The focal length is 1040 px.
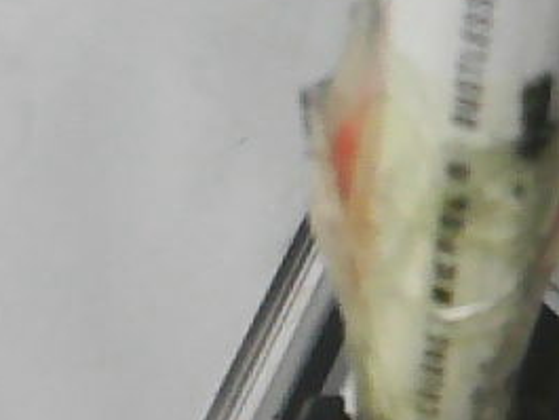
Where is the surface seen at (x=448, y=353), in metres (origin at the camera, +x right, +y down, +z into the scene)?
(0.014, 0.012, 0.086)

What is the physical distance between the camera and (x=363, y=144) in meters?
0.08

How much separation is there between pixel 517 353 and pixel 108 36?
0.12m

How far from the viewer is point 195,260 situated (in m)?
0.22

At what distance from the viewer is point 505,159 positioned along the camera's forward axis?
75mm

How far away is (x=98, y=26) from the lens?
18.7 centimetres

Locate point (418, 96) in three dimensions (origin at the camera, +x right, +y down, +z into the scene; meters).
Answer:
(0.010, -0.008, 0.073)

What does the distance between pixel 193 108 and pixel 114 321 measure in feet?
0.14

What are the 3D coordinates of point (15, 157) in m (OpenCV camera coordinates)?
(-0.043, -0.009, 0.182)

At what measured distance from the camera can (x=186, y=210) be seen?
0.696ft

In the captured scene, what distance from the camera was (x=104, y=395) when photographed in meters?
0.21

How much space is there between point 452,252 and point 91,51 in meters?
0.12

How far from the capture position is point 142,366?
0.21 meters

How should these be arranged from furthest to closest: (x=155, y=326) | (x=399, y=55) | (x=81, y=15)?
(x=155, y=326) > (x=81, y=15) > (x=399, y=55)

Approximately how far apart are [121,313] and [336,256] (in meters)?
0.12

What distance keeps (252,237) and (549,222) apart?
15.0 cm

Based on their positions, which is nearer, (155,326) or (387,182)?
(387,182)

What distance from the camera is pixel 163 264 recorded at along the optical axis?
0.692 ft

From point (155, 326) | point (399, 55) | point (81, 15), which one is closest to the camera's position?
point (399, 55)

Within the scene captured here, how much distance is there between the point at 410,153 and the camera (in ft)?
0.25

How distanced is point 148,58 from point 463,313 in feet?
0.41

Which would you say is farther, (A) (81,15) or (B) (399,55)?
(A) (81,15)
